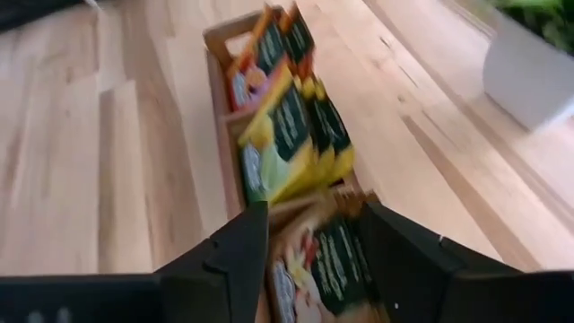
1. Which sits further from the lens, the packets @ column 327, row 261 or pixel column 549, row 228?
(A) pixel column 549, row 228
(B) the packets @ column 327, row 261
(A) pixel column 549, row 228
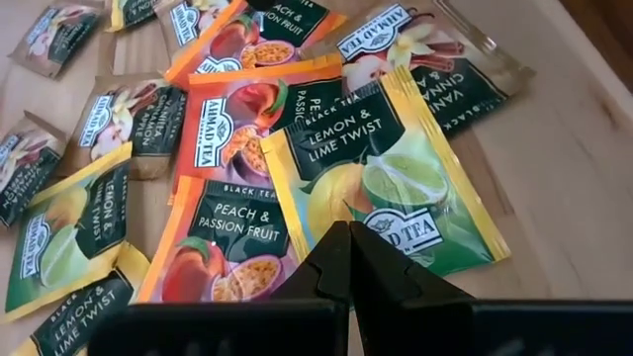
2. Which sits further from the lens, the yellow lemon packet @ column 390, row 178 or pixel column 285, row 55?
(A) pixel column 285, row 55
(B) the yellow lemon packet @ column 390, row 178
(A) pixel column 285, row 55
